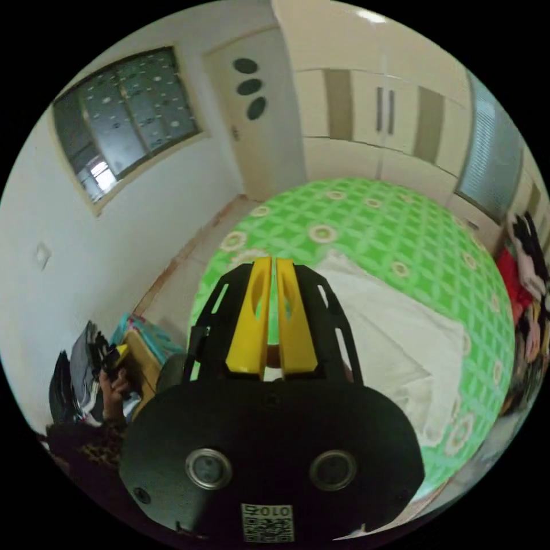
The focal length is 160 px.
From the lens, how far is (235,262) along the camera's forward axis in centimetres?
35.9

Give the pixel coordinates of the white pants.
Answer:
(401, 343)

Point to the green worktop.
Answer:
(401,229)

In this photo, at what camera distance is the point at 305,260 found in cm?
33.6
